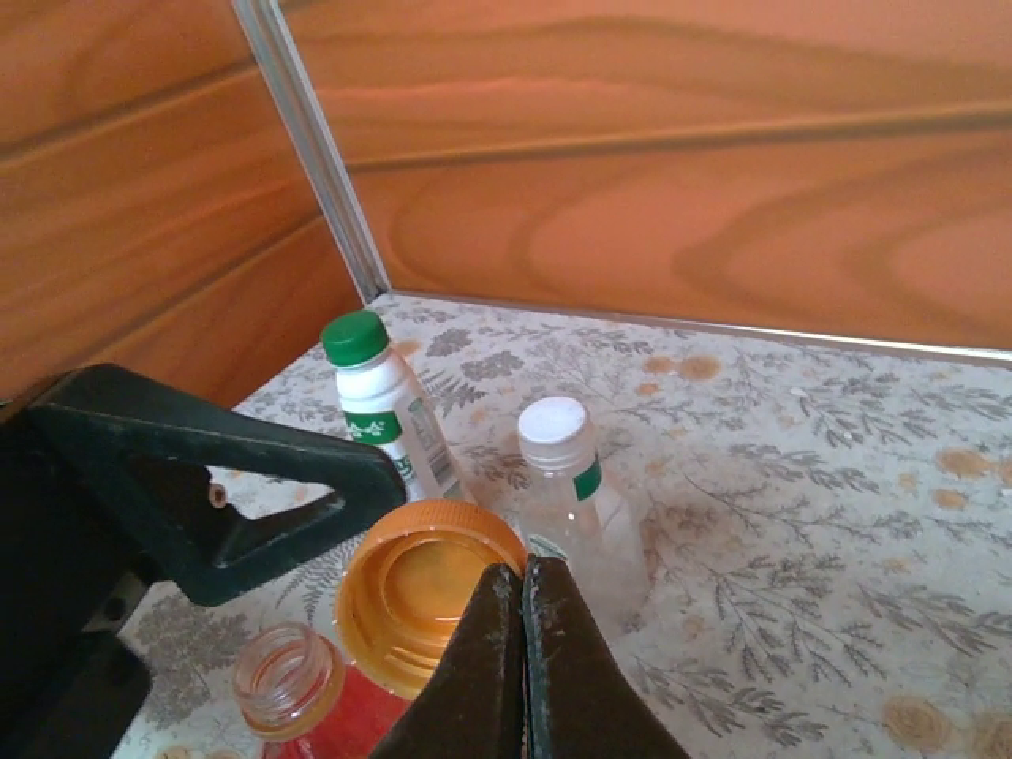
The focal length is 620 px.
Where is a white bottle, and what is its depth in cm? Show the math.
Position in the image: (385, 404)
Edge pixels: (349, 432), (426, 399)
Apparent size = √((426 - 349)² + (432 - 399)²) = 84 px
Actual size ≈ 5.5 cm
Distance = focal length × actual size / apparent size = 620 × 5.5 / 84 = 40.6 cm
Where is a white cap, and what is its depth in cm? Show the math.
Position in the image: (557, 427)
Edge pixels: (518, 437), (594, 430)
Apparent size = √((594 - 518)² + (437 - 430)²) = 76 px
Actual size ≈ 4.0 cm
Distance = focal length × actual size / apparent size = 620 × 4.0 / 76 = 32.6 cm
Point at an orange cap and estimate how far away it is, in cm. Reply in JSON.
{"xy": [413, 573], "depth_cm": 10.1}
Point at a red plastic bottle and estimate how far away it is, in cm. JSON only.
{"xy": [310, 704], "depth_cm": 18.9}
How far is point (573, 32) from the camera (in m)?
0.581
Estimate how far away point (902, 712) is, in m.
0.318
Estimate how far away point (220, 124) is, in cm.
76.0
